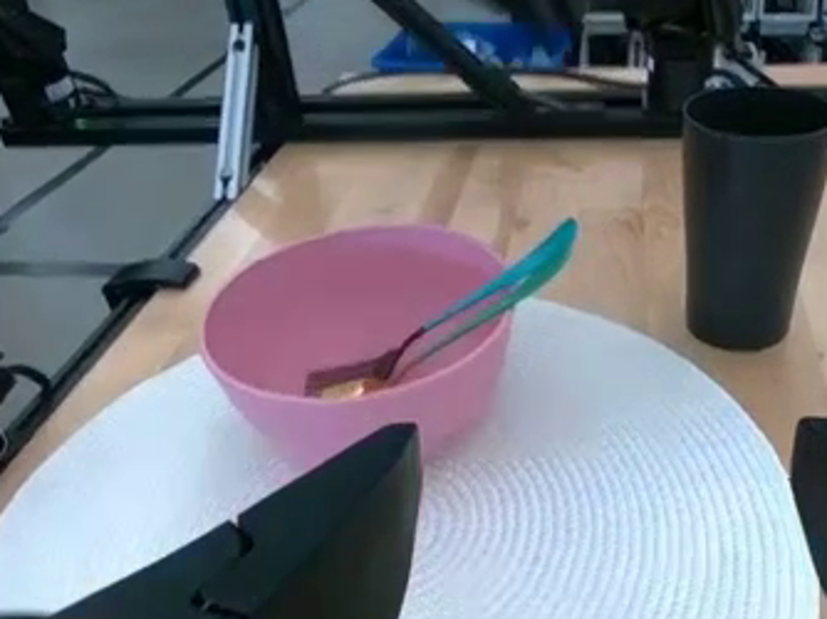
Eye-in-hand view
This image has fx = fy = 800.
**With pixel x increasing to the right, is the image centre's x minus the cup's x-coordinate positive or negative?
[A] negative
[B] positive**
[A] negative

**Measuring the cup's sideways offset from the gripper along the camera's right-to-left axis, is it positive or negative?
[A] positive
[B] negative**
[B] negative

